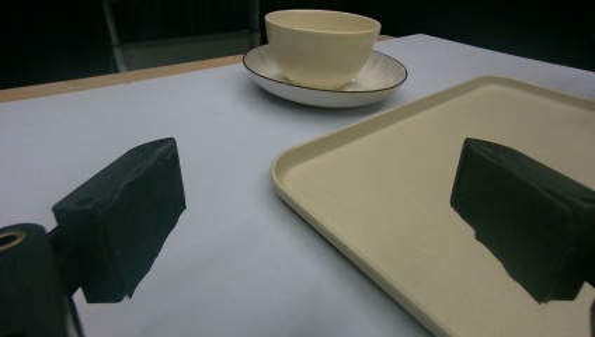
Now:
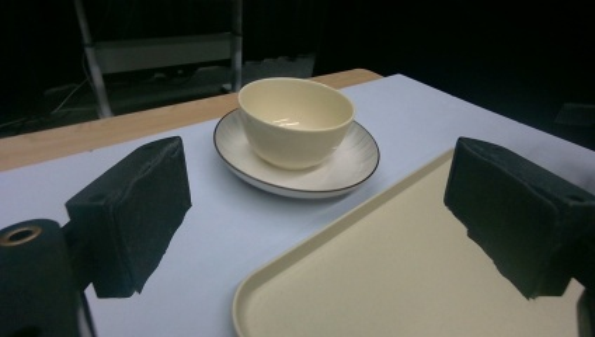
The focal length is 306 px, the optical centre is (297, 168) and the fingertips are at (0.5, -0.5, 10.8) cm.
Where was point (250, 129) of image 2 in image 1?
[278, 42]
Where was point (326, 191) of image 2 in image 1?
[354, 92]
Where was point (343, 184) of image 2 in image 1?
[371, 88]
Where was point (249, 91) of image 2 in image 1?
[275, 16]
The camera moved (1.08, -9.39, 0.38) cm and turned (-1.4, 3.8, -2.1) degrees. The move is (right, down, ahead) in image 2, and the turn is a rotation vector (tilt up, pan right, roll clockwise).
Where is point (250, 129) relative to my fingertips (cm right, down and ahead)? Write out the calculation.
Same point in image 1: (278, 42)
Lens distortion: small
Corrected for the turn = (278, 42) rotated by (1.4, -3.8, 2.1) degrees = (262, 31)
Parallax in y = 31 - 129 = -98 px
Pixels from centre = 31 - 168 = -137 px
Depth = (focal length * move down - pixels from centre * move ahead) / parallax = (306 * (-9.39) - (-137) * 0.38) / (-98) = (-2873.34 - (-52.06)) / (-98) = -2821.28 / (-98) = 28.8 cm
Right of the camera = (x - centre x) * depth / focal length = (250 - 297) * 28.8 / 306 = -4.4 cm
Down from the camera = (y - centre y) * depth / focal length = (129 - 168) * 28.8 / 306 = -3.7 cm
From the fingertips = (right, down, depth) - fingertips = (-4.4, -3.7, 28.8) - (0.5, -0.5, 10.8) = (-4.9, -3.2, 18.0) cm
Would the fingertips close on that exact spot? no
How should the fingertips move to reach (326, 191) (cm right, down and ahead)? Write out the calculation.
Same point in image 1: (354, 92)
Lens distortion: small
Corrected for the turn = (354, 92) rotated by (1.4, -3.8, 2.1) degrees = (336, 87)
Parallax in y = 87 - 191 = -104 px
Pixels from centre = 87 - 168 = -81 px
Depth = (focal length * move down - pixels from centre * move ahead) / parallax = (306 * (-9.39) - (-81) * 0.38) / (-104) = (-2873.34 - (-30.78)) / (-104) = -2842.56 / (-104) = 27.3 cm
Right of the camera = (x - centre x) * depth / focal length = (326 - 297) * 27.3 / 306 = 2.6 cm
Down from the camera = (y - centre y) * depth / focal length = (191 - 168) * 27.3 / 306 = 2.1 cm
From the fingertips = (right, down, depth) - fingertips = (2.6, 2.1, 27.3) - (0.5, -0.5, 10.8) = (2.1, 2.6, 16.5) cm
Would the fingertips close on that exact spot? no
